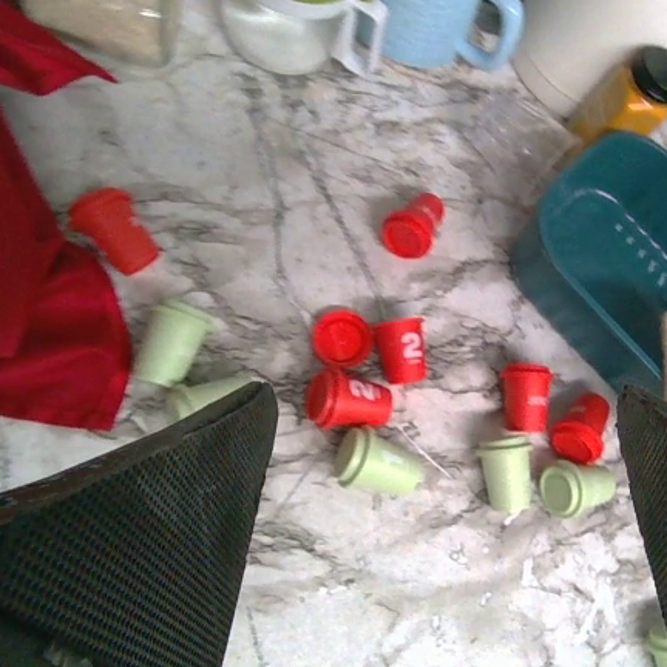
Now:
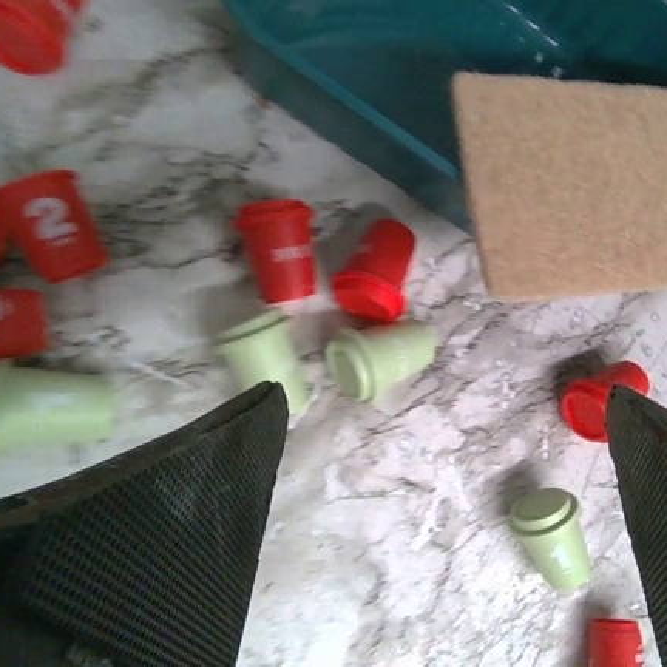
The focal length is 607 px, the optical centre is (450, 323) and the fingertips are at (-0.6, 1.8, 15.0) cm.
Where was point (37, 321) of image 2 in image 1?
[388, 408]
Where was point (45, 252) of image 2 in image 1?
[405, 365]
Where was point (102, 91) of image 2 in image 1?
[433, 274]
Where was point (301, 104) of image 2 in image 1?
[552, 305]
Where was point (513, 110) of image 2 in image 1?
out of view
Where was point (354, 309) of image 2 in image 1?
[561, 449]
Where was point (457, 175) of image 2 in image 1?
[660, 374]
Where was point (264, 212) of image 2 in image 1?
[525, 369]
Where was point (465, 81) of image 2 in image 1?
out of view
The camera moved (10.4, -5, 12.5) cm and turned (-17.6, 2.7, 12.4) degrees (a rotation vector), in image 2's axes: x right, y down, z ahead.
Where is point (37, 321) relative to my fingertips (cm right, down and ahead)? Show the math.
In image 1: (388, 408)
Lens distortion: small
Without the rotation = (388, 408) rotated by (17.6, -2.7, -12.4) degrees = (358, 236)
Disparity in x = 358 - 37 = 321 px
Pixels from centre = 358 - 450 = -92 px
Depth = (focal length * move right - pixels from centre * move ahead) / disparity = (607 * 10.4 - (-92) * 12.5) / 321 = (6312.8 - (-1150)) / 321 = 7462.8 / 321 = 23.2 cm
Right of the camera ≈ -16.0 cm
Down from the camera ≈ -0.1 cm
From the fingertips = (right, down, depth) - fingertips = (-16.0, -0.1, 23.2) - (-0.6, 1.8, 15.0) = (-15.4, -1.9, 8.2) cm
Is that point where the fingertips would close? no
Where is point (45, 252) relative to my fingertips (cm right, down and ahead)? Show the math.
In image 1: (405, 365)
Lens distortion: small
Without the rotation = (405, 365) rotated by (17.6, -2.7, -12.4) degrees = (364, 189)
Disparity in x = 364 - 45 = 319 px
Pixels from centre = 364 - 450 = -86 px
Depth = (focal length * move right - pixels from centre * move ahead) / disparity = (607 * 10.4 - (-86) * 12.5) / 319 = (6312.8 - (-1075)) / 319 = 7387.8 / 319 = 23.2 cm
Right of the camera ≈ -15.7 cm
Down from the camera ≈ -2.8 cm
From the fingertips = (right, down, depth) - fingertips = (-15.7, -2.8, 23.2) - (-0.6, 1.8, 15.0) = (-15.1, -4.6, 8.2) cm
Is that point where the fingertips would close? no
